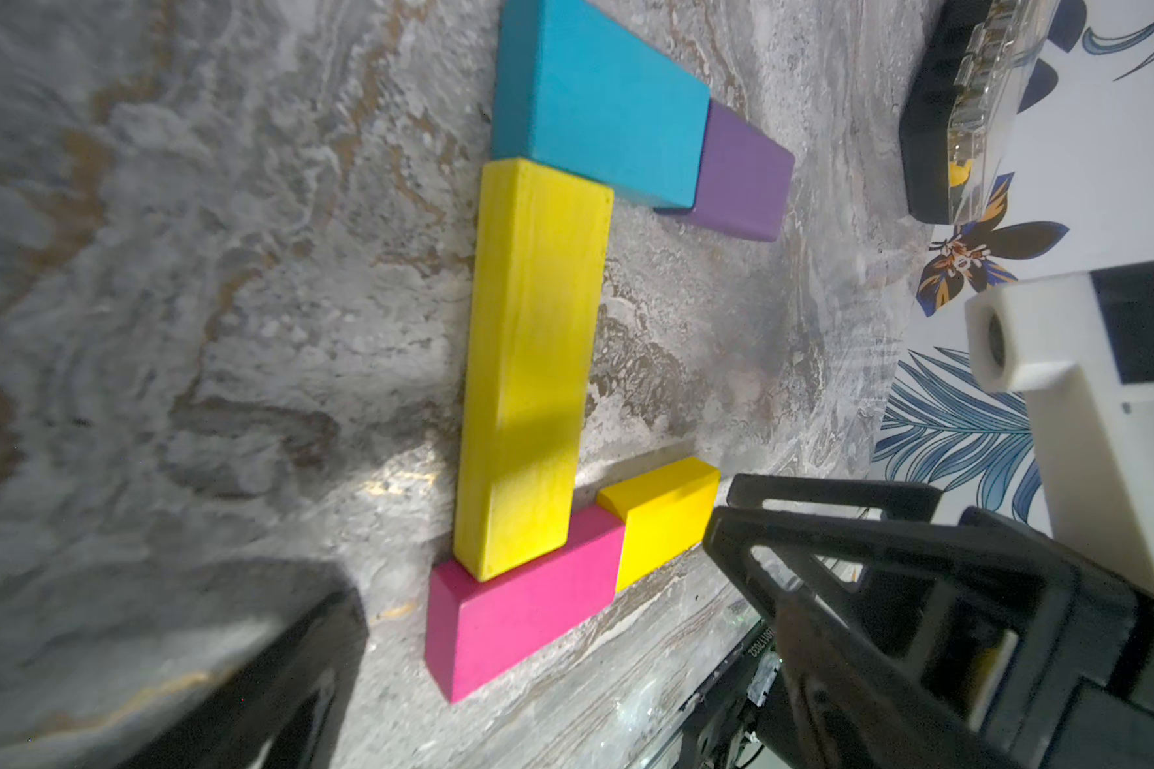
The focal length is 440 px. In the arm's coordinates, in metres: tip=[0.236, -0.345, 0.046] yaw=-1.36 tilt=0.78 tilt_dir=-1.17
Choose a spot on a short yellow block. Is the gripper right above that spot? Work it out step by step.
Short yellow block: pixel (665, 523)
Going straight down, the gripper lands at: (512, 567)
Gap right in the picture: about 0.066 m
Gap up in the picture: about -0.022 m, ignoring height (the point only appears above the landing spot because of the viewpoint)
Picture right, in the arm's axes = (cos(yaw), sin(yaw)) = (cos(-1.36), sin(-1.36)) = (0.209, -0.978)
Picture up, in the arm's axes = (-sin(yaw), cos(yaw)) = (0.978, 0.209)
Move = gap right * picture right + gap up * picture up = 0.066 * (0.209, -0.978) + (-0.022) * (0.978, 0.209) = (-0.008, -0.069) m
New position = tip + move = (0.236, -0.345) + (-0.008, -0.069) = (0.228, -0.414) m
Length of the move = sqrt((-0.008)^2 + (-0.069)^2) = 0.069 m
Lined up (within 0.02 m)? 0.069 >= 0.02, so no
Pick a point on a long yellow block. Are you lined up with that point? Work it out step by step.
Long yellow block: pixel (528, 367)
Going straight down, the gripper lands at: (512, 567)
Gap right in the picture: about 0.007 m
Gap up in the picture: about 0.048 m
Picture right, in the arm's axes = (cos(yaw), sin(yaw)) = (cos(-1.36), sin(-1.36)) = (0.209, -0.978)
Picture up, in the arm's axes = (-sin(yaw), cos(yaw)) = (0.978, 0.209)
Move = gap right * picture right + gap up * picture up = 0.007 * (0.209, -0.978) + 0.048 * (0.978, 0.209) = (0.048, 0.003) m
New position = tip + move = (0.236, -0.345) + (0.048, 0.003) = (0.284, -0.342) m
Length of the move = sqrt(0.048^2 + 0.003^2) = 0.048 m
Lined up (within 0.02 m)? 0.048 >= 0.02, so no
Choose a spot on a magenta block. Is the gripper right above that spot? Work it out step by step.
Magenta block: pixel (528, 603)
Going straight down, the gripper lands at: (512, 567)
Gap right in the picture: about 0.004 m
Gap up in the picture: about -0.013 m
Picture right, in the arm's axes = (cos(yaw), sin(yaw)) = (cos(-1.36), sin(-1.36)) = (0.209, -0.978)
Picture up, in the arm's axes = (-sin(yaw), cos(yaw)) = (0.978, 0.209)
Move = gap right * picture right + gap up * picture up = 0.004 * (0.209, -0.978) + (-0.013) * (0.978, 0.209) = (-0.012, -0.007) m
New position = tip + move = (0.236, -0.345) + (-0.012, -0.007) = (0.224, -0.352) m
Length of the move = sqrt((-0.012)^2 + (-0.007)^2) = 0.014 m
Lined up (within 0.02 m)? 0.014 < 0.02, so yes
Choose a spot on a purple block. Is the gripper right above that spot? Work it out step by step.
Purple block: pixel (741, 172)
Going straight down, the gripper lands at: (512, 567)
Gap right in the picture: about 0.091 m
Gap up in the picture: about 0.088 m
Picture right, in the arm's axes = (cos(yaw), sin(yaw)) = (cos(-1.36), sin(-1.36)) = (0.209, -0.978)
Picture up, in the arm's axes = (-sin(yaw), cos(yaw)) = (0.978, 0.209)
Move = gap right * picture right + gap up * picture up = 0.091 * (0.209, -0.978) + 0.088 * (0.978, 0.209) = (0.105, -0.071) m
New position = tip + move = (0.236, -0.345) + (0.105, -0.071) = (0.341, -0.416) m
Length of the move = sqrt(0.105^2 + (-0.071)^2) = 0.127 m
Lined up (within 0.02 m)? 0.127 >= 0.02, so no
